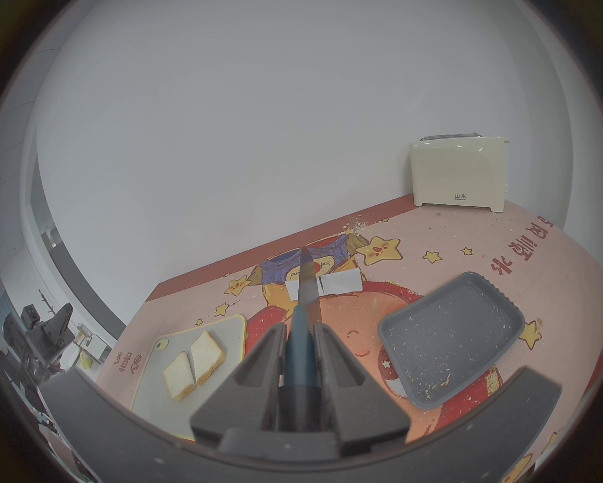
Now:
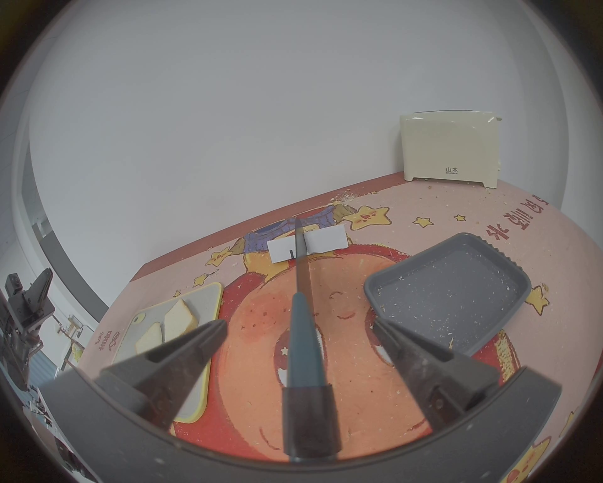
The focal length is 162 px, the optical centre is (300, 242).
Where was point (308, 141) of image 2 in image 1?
[304, 99]
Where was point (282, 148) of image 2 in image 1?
[274, 106]
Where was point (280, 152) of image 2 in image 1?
[272, 110]
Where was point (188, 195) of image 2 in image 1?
[171, 161]
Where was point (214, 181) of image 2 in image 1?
[199, 144]
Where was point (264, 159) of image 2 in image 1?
[254, 118]
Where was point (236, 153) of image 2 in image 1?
[222, 113]
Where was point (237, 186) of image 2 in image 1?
[224, 148]
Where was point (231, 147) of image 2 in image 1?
[218, 106]
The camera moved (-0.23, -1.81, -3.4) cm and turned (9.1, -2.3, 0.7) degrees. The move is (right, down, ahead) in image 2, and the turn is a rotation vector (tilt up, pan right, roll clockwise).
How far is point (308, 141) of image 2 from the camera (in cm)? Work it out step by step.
Match in image 1: (304, 99)
Lens distortion: too large to triangulate
Depth ≈ 39.0 cm
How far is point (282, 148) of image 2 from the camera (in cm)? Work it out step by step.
Match in image 1: (274, 106)
Lens distortion: too large to triangulate
Depth ≈ 39.6 cm
